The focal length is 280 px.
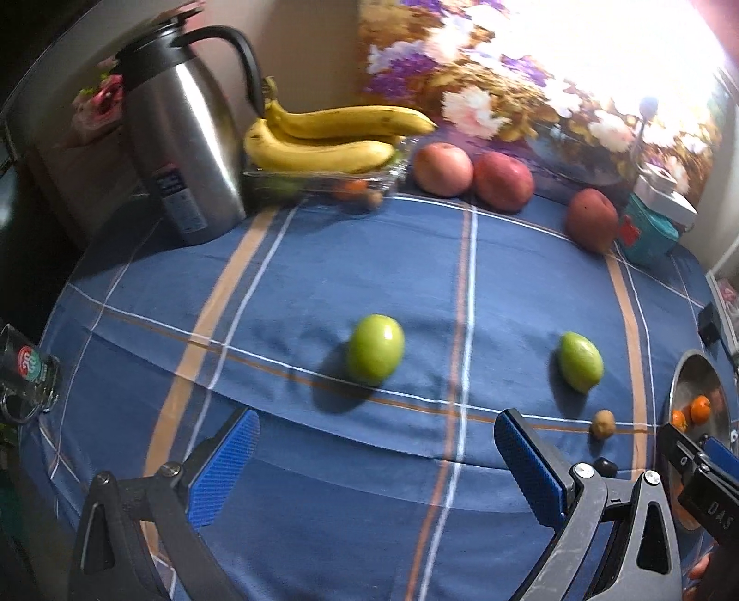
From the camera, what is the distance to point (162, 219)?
0.317 m

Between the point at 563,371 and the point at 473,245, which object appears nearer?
the point at 563,371

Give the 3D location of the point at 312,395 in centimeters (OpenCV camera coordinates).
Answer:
(-4.6, 5.2, 20.4)

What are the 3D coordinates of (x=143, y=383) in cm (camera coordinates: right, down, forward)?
(-22.2, 5.6, 20.3)

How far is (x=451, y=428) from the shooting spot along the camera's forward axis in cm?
19.2

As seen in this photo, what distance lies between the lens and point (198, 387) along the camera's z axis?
204 millimetres

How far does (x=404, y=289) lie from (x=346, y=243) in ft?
0.257

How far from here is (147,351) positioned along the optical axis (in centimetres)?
21.8

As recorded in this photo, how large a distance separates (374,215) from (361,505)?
27.4cm

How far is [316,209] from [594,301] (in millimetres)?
328

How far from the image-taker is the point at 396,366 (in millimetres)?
197

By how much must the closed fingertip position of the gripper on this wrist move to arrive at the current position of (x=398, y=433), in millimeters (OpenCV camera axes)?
(18, 42, 60)

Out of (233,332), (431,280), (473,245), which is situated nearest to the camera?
(233,332)

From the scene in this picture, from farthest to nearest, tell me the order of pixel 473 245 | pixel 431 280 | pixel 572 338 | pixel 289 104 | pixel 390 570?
pixel 289 104, pixel 473 245, pixel 431 280, pixel 572 338, pixel 390 570

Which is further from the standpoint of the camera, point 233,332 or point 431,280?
point 431,280

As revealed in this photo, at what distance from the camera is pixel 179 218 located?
0.248m

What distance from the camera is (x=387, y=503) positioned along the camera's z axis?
167mm

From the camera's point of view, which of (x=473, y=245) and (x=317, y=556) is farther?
(x=473, y=245)

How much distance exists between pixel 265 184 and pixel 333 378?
0.234m

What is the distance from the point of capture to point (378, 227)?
28.4cm

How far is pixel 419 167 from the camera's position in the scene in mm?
288

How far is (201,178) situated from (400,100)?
0.256 metres

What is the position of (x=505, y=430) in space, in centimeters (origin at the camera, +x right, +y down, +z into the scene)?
(5.1, 4.0, 9.5)

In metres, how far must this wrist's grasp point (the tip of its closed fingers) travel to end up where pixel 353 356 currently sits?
0.063

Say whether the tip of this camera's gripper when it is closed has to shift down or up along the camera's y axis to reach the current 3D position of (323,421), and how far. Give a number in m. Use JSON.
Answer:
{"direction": "down", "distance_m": 0.035}

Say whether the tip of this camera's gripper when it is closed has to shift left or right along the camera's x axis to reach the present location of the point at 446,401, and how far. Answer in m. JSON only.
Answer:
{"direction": "right", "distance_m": 0.054}

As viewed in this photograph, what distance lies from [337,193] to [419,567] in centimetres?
35.1
